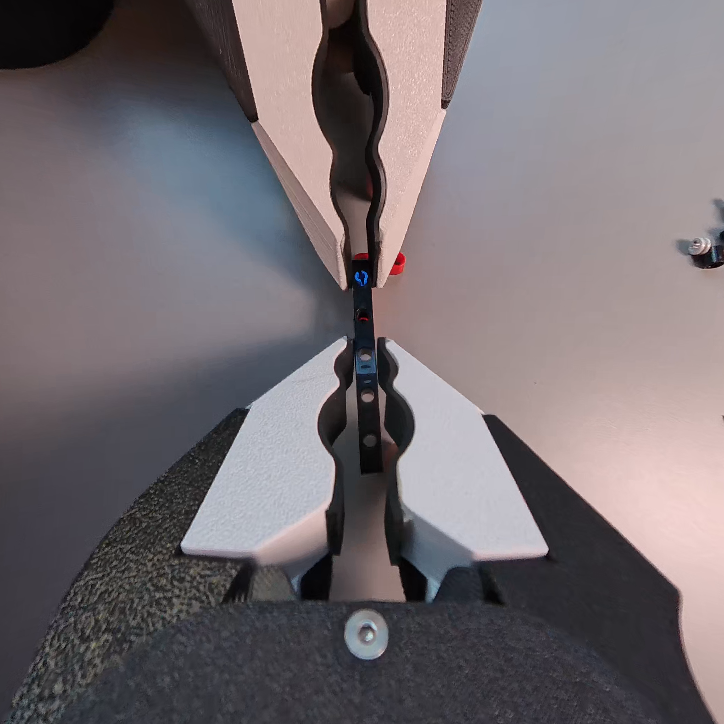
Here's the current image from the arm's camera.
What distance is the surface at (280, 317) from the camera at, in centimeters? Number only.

17.0

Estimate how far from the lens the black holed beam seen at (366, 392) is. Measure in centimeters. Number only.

13.9

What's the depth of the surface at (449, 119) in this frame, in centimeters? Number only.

19.0

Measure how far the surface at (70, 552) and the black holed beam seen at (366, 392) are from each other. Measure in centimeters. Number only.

13.8

